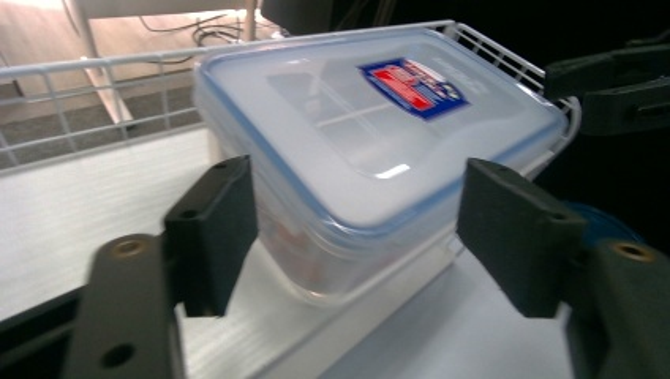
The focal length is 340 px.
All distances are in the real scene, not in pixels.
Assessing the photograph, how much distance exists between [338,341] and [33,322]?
0.315 m

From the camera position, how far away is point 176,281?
76 mm

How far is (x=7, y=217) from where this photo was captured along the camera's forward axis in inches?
6.83

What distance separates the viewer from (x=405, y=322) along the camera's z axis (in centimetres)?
38.7

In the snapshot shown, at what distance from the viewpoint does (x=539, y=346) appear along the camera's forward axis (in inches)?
16.16

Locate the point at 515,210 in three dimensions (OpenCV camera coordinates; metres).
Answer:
(0.045, 0.005, 0.085)

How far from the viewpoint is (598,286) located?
66 millimetres

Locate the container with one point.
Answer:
(372, 149)

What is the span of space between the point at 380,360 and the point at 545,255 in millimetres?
320

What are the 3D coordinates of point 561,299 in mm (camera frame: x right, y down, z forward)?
(53, 26, 80)

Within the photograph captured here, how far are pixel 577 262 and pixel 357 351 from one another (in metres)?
0.319

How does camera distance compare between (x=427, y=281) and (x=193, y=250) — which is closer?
(x=193, y=250)

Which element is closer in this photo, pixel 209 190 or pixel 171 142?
pixel 209 190

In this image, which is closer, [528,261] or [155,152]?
[528,261]

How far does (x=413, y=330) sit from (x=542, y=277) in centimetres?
33.7

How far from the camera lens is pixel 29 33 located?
1.548 m

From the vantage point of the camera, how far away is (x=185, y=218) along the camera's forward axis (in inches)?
2.90

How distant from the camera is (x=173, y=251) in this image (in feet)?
0.248
